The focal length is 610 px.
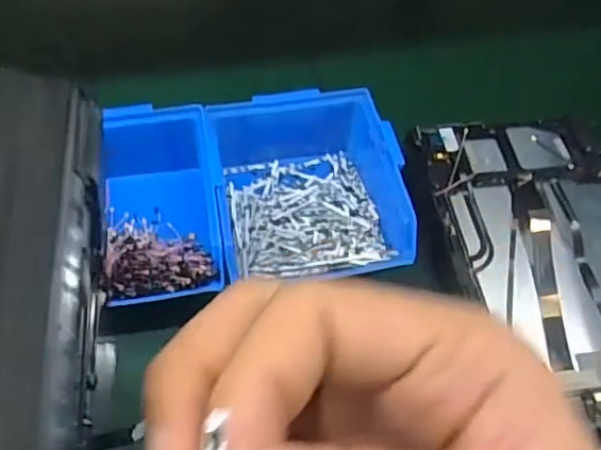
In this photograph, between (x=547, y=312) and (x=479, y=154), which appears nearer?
(x=547, y=312)

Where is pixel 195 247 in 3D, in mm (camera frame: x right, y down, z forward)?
(-67, 14, 384)

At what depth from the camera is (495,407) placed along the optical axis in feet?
0.40

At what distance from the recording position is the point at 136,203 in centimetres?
43.4

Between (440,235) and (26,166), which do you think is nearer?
(26,166)

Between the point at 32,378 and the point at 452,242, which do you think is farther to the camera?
the point at 452,242

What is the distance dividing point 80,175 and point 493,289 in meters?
0.33

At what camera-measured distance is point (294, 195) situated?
45.7 cm

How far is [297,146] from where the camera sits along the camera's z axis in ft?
1.56

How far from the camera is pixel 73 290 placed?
0.12 m

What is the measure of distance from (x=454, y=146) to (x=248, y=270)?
0.19 metres

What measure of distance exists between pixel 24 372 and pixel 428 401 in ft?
0.26

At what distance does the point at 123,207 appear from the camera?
17.04 inches

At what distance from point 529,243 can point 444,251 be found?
0.06 metres

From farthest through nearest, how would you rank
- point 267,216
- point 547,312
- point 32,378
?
point 267,216
point 547,312
point 32,378

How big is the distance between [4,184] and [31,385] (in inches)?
1.57

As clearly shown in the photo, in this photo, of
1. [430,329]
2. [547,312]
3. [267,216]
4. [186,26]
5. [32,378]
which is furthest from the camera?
[186,26]

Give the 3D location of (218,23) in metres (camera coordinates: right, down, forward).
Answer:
(-0.101, -0.248, 0.752)

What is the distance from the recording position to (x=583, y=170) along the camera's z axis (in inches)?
18.35

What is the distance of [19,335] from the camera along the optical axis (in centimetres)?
10.7

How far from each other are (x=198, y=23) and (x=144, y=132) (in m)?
0.38

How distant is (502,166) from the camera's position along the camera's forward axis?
0.46 meters

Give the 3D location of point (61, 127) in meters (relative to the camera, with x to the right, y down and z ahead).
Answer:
(-0.050, -0.020, 0.125)
